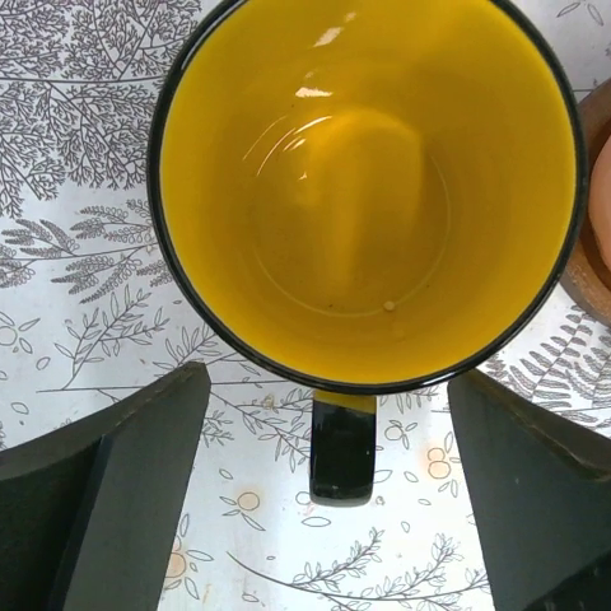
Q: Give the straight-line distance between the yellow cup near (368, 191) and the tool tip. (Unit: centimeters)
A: 6.4 centimeters
